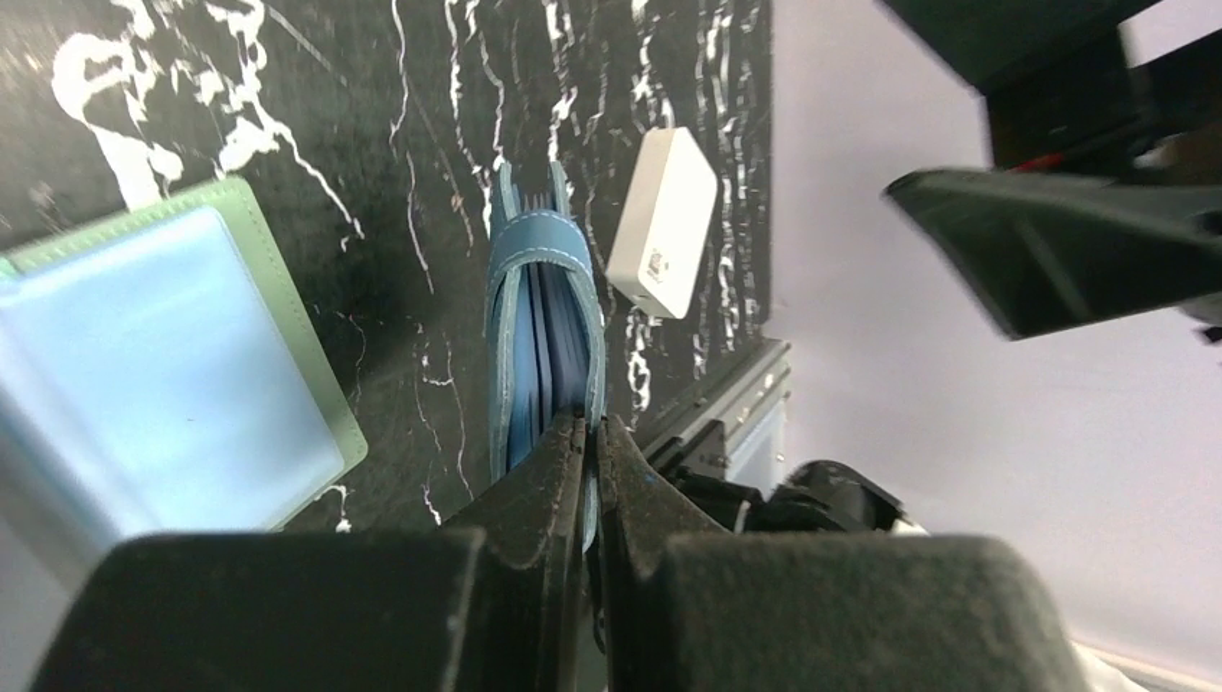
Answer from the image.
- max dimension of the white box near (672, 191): 4 inches
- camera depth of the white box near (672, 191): 15 inches
